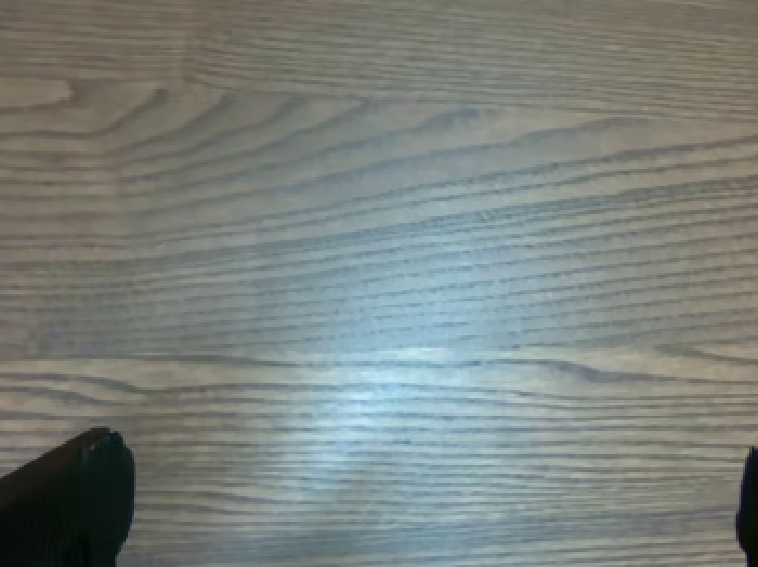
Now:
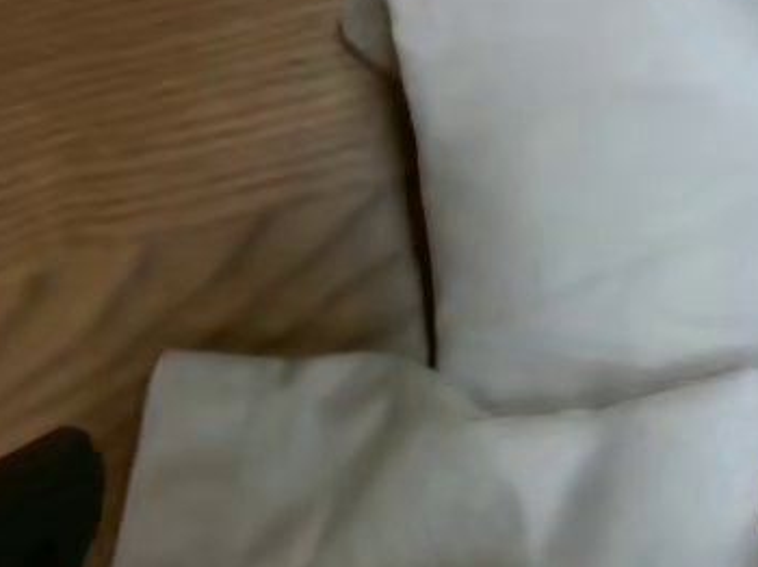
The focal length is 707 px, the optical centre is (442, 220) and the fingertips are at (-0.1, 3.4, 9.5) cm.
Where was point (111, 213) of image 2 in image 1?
[213, 70]
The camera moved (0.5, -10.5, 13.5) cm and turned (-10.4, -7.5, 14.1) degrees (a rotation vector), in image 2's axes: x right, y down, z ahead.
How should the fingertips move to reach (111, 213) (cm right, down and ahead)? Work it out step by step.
Match in image 1: (213, 70)
Lens distortion: small
With the camera's turn undone = (213, 70) rotated by (10.4, 7.5, -14.1) degrees = (257, -10)
Parallax in y = -10 − 213 = -223 px
Pixels from centre = -10 − 220 = -230 px
Depth = (focal length × move down − pixels from centre × move ahead) ÷ parallax = (707 × (-10.5) − (-230) × 13.5) ÷ (-223) = (-7423.5 − (-3105)) ÷ (-223) = -4318.5 ÷ (-223) = 19.4 cm
Right of the camera = (x − centre x) × depth ÷ focal length = (111 − 442) × 19.4 ÷ 707 = -9.1 cm
Down from the camera = (y − centre y) × depth ÷ focal length = (213 − 220) × 19.4 ÷ 707 = -0.2 cm
Offset = (right, down, depth) − fingertips = (-9.1, -0.2, 19.4) − (-0.1, 3.4, 9.5) = (-9.0, -3.6, 9.9) cm
Between the fingers? no
